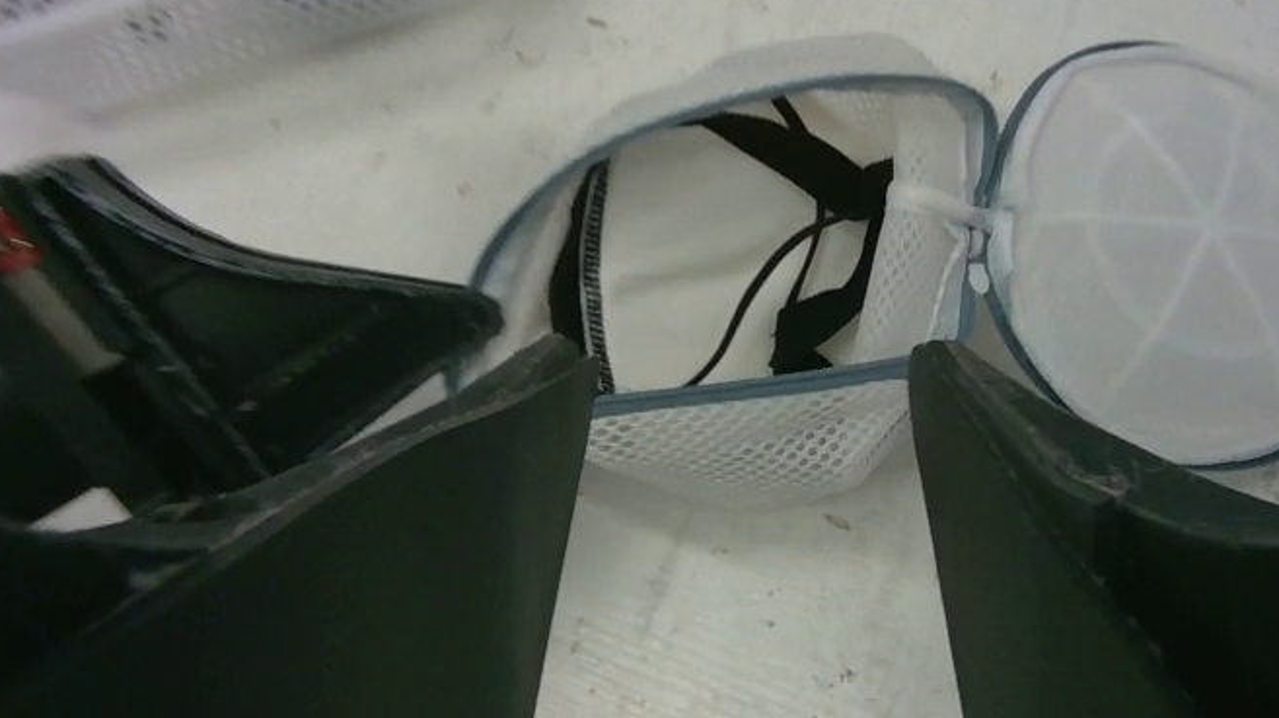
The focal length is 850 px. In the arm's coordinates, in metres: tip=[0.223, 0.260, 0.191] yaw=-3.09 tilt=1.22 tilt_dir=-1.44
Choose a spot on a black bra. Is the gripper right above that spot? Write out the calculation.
Black bra: pixel (832, 314)
Going straight down, the gripper lands at: (830, 429)
Offset right in the image ≈ -0.005 m
Offset up in the image ≈ 0.045 m
Image right, in the arm's axes = (cos(yaw), sin(yaw)) = (cos(-3.09), sin(-3.09)) = (-0.999, -0.052)
Image up, in the arm's axes = (-sin(yaw), cos(yaw)) = (0.052, -0.999)
Move = offset right · image right + offset up · image up = -0.005 · (-0.999, -0.052) + 0.045 · (0.052, -0.999) = (0.007, -0.045) m
Target = tip + move = (0.223, 0.260) + (0.007, -0.045) = (0.230, 0.215) m
Distance to move = √(0.007² + (-0.045)²) = 0.046 m
Lined up (within 0.02 m)? 0.046 ≥ 0.02, so no
